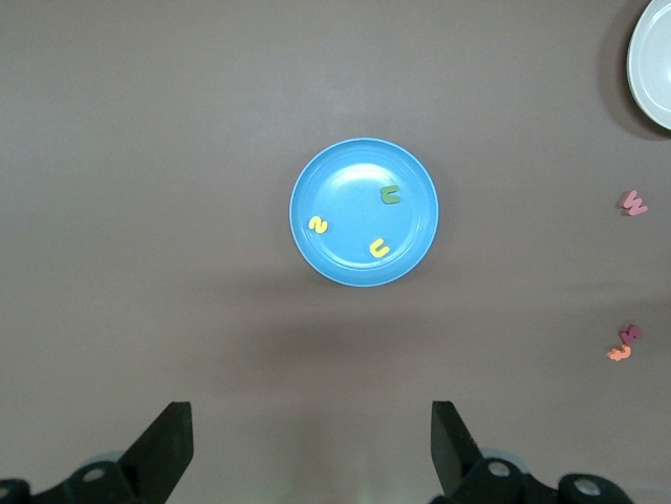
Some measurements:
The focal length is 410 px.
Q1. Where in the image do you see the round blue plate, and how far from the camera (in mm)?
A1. (346, 189), 552 millimetres

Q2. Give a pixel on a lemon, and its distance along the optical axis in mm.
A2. I don't see the lemon anywhere in the frame.

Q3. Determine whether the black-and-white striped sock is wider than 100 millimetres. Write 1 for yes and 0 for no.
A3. I can't find the black-and-white striped sock in this picture.

